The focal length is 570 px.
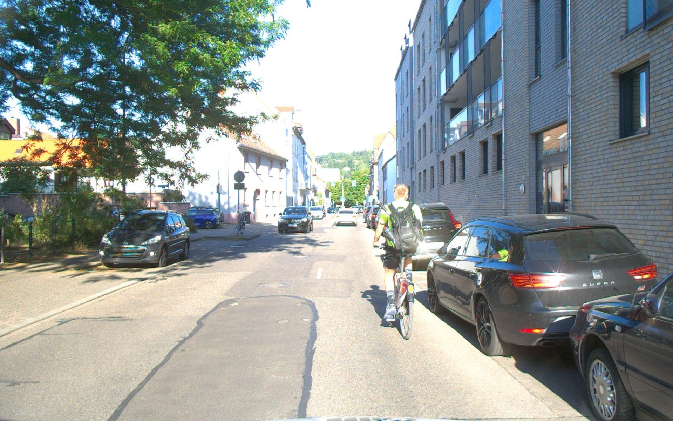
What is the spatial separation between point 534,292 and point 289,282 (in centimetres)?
699

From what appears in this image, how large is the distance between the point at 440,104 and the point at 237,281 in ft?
70.9

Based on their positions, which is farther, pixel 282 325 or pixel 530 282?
pixel 282 325

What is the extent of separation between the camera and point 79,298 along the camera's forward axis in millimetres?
10224

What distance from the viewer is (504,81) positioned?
18.1m

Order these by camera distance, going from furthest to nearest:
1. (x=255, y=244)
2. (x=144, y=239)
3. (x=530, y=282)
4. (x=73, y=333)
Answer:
(x=255, y=244) → (x=144, y=239) → (x=73, y=333) → (x=530, y=282)

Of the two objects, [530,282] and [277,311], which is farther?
[277,311]

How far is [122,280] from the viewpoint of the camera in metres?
12.7

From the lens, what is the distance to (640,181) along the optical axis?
9.85m

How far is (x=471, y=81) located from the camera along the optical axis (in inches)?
898

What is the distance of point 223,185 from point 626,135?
42.9 meters

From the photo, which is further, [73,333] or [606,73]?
[606,73]

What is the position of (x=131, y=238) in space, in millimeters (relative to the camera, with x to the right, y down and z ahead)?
(-5738, 801, 15421)

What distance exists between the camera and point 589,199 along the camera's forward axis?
11954 mm

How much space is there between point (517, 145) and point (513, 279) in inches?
472

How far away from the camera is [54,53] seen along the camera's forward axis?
10330 mm

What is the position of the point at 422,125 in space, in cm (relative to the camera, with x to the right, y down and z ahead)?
(545, -528, 3834)

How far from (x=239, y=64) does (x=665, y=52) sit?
742 centimetres

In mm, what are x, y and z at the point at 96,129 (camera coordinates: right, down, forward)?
(-8958, -2692, 20651)

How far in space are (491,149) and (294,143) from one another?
59360 millimetres

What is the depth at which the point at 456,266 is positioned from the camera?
6.60m

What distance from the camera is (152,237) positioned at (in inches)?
613

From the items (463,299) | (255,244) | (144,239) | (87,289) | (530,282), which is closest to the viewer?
(530,282)
